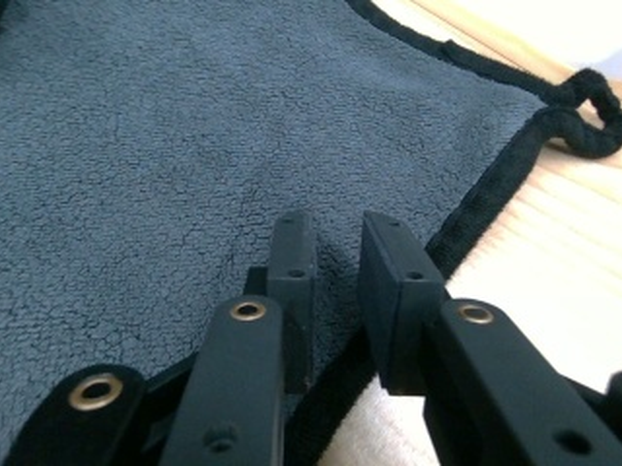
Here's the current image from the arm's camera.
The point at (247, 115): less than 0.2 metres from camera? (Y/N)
Y
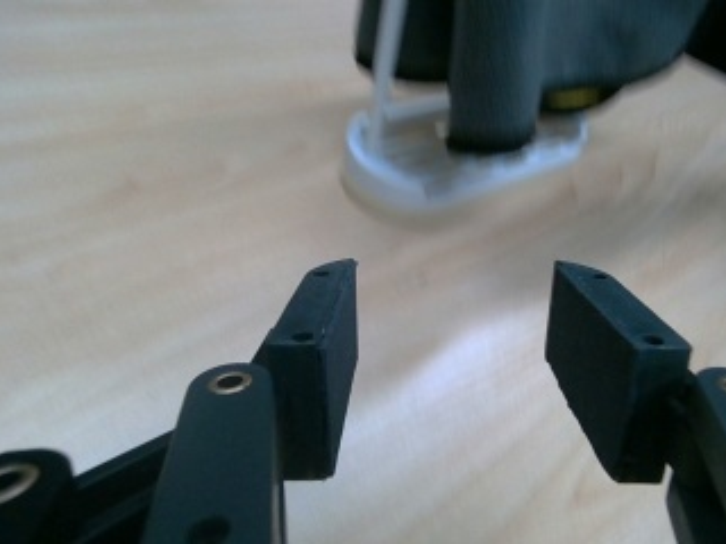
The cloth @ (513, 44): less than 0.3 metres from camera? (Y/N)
Y
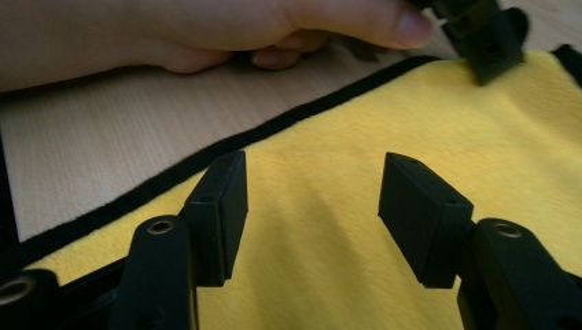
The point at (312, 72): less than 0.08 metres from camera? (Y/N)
N
